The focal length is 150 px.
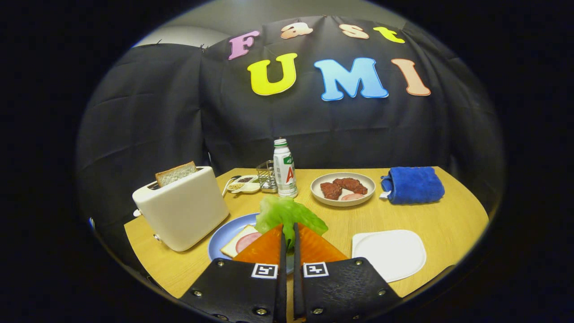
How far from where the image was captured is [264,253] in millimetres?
83

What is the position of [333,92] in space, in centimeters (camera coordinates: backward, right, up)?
(-57.9, 19.8, 39.7)

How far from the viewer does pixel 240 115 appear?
77.2 centimetres

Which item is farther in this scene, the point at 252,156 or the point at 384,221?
the point at 252,156

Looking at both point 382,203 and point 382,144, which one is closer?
point 382,203

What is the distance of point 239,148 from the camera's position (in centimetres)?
85.5

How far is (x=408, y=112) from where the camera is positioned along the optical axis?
0.48 meters

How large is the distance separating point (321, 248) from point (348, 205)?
0.801 feet

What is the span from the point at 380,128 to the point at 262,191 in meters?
0.60

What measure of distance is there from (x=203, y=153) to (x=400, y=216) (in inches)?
41.80

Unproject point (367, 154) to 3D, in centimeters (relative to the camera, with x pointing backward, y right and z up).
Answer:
(-63.3, 36.4, 7.3)

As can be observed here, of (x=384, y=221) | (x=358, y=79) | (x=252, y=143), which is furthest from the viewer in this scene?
(x=252, y=143)

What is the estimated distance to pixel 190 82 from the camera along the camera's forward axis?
25.77 inches

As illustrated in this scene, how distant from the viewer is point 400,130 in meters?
0.53

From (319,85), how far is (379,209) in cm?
63.9

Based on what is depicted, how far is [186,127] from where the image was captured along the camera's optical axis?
729 mm

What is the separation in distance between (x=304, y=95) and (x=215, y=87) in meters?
0.62

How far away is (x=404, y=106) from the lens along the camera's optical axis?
0.47 m

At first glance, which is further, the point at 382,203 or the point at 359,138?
the point at 359,138

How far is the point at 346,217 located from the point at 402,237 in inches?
5.24

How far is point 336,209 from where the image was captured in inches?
12.39

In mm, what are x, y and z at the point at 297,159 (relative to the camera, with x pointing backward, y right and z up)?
(-758, 35, 50)

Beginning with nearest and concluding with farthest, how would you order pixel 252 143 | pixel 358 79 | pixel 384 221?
pixel 384 221 → pixel 358 79 → pixel 252 143
